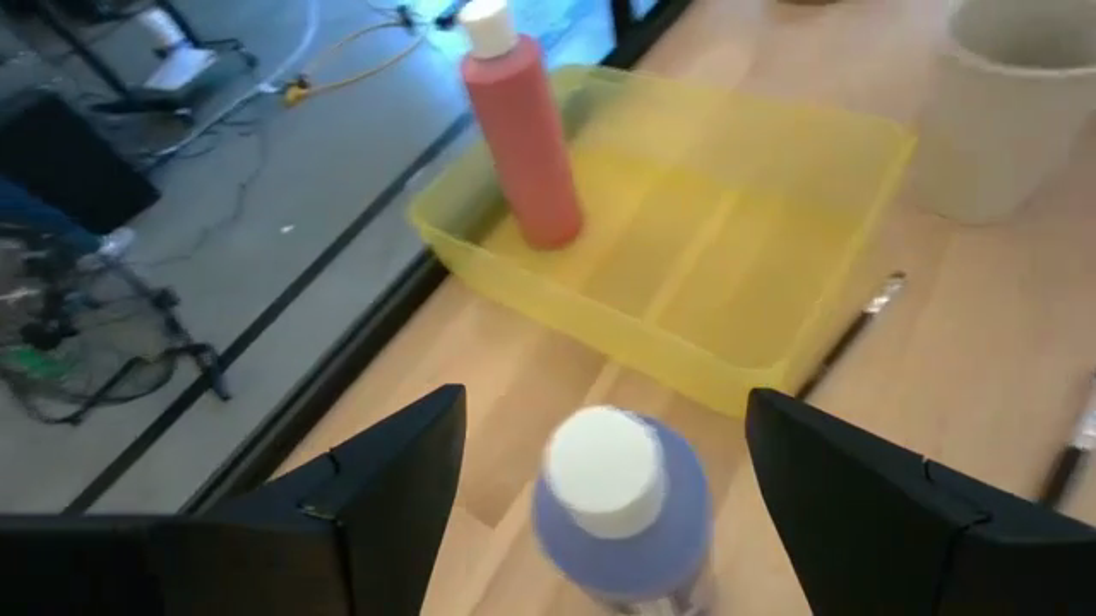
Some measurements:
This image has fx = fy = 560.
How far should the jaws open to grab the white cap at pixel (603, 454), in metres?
approximately 0.028 metres

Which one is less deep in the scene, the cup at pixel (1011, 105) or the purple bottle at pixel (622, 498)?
the purple bottle

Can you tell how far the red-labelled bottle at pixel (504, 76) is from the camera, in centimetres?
approximately 30.0 centimetres

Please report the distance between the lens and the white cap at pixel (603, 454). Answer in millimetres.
approximately 131 millimetres

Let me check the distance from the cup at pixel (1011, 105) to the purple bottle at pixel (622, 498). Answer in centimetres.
approximately 28.3 centimetres

